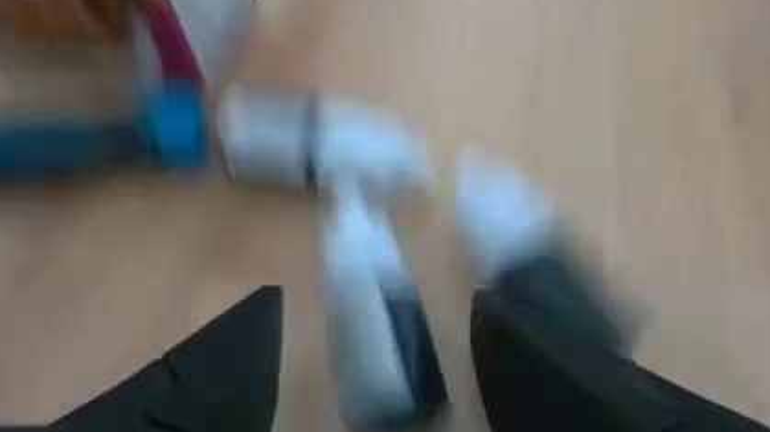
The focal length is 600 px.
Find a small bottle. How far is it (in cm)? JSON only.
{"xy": [394, 396], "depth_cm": 10.0}
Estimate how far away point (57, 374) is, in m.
0.129
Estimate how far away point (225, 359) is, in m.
0.074
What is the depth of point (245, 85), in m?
0.169
